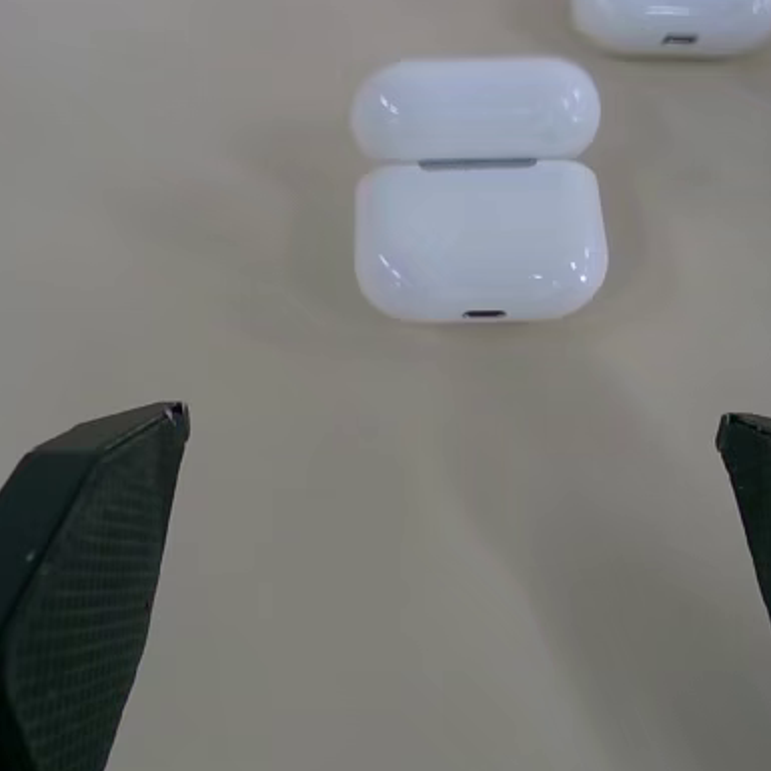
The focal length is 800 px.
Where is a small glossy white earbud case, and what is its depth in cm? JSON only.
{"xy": [483, 223], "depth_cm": 16.7}
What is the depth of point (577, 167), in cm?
17.3
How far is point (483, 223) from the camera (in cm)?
16.7
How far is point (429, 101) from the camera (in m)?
0.17
